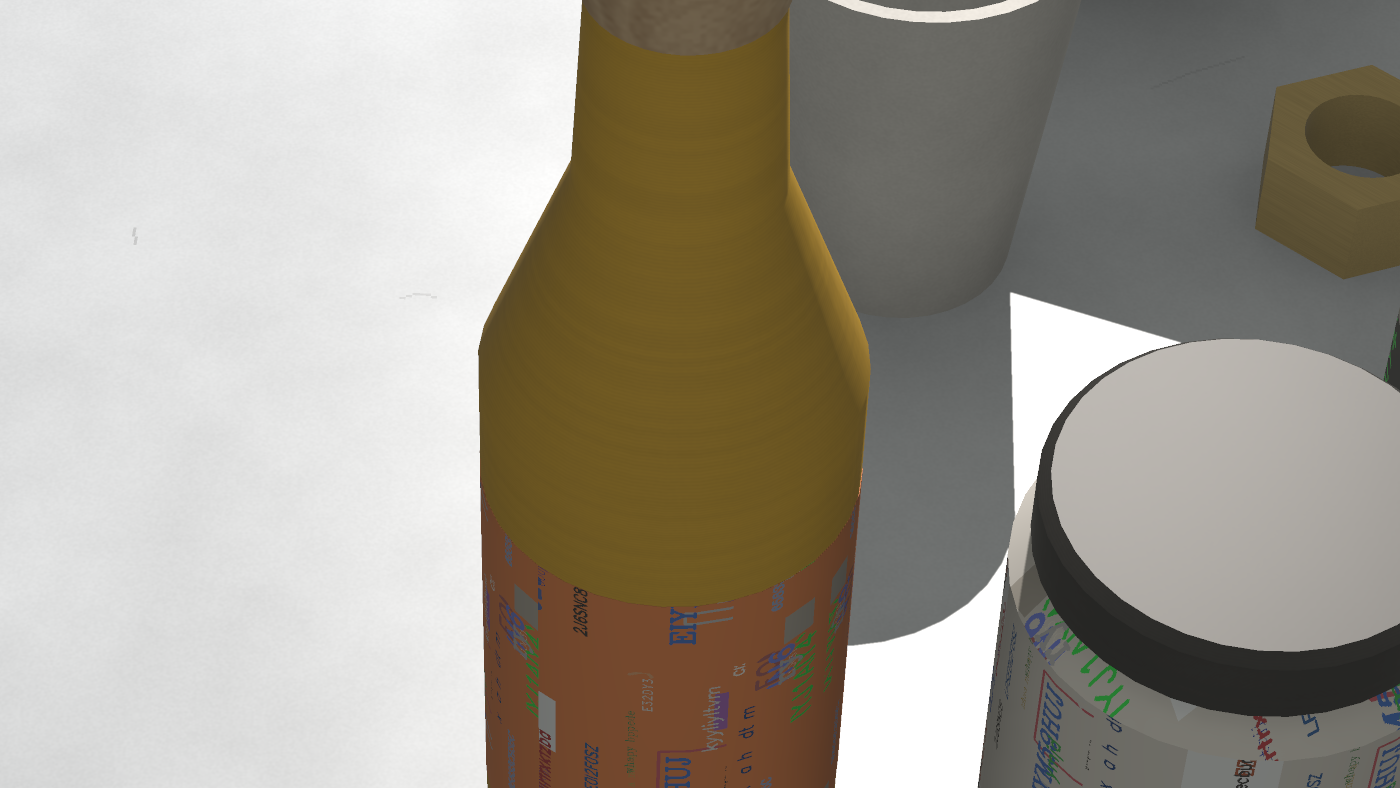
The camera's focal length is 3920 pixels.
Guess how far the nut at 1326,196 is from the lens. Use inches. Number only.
31.4
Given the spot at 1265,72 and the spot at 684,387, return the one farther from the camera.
spot at 1265,72
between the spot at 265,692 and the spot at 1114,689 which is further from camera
spot at 265,692
